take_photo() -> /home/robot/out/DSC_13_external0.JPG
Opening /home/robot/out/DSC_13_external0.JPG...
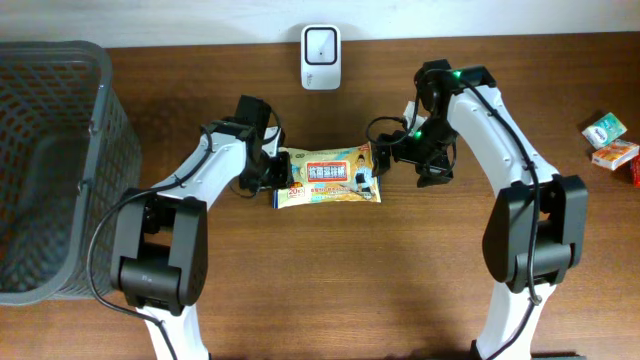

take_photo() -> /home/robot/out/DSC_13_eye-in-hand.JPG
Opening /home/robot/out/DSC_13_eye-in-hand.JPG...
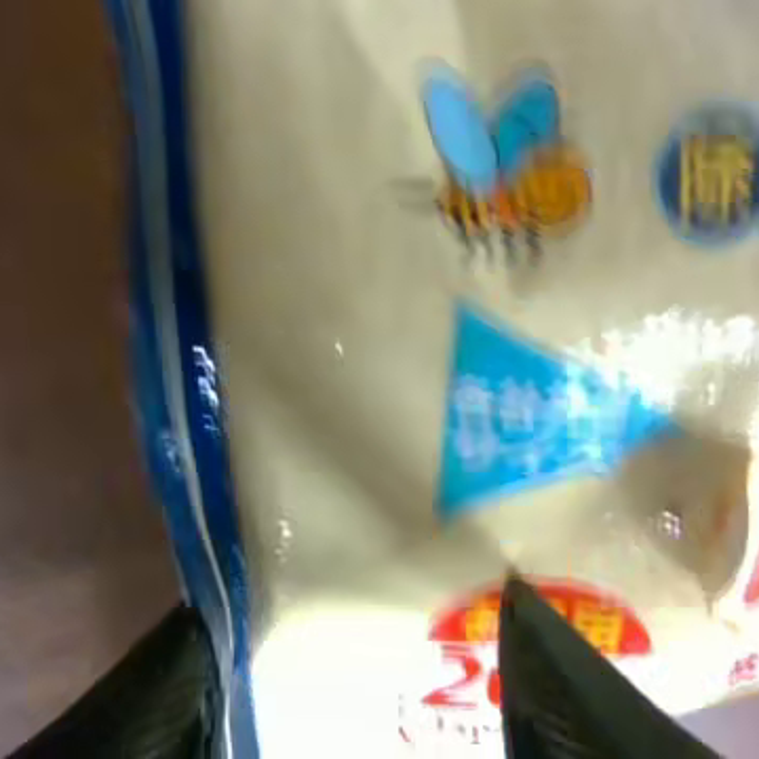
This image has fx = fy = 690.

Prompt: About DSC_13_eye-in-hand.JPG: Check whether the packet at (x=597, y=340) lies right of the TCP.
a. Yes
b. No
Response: a

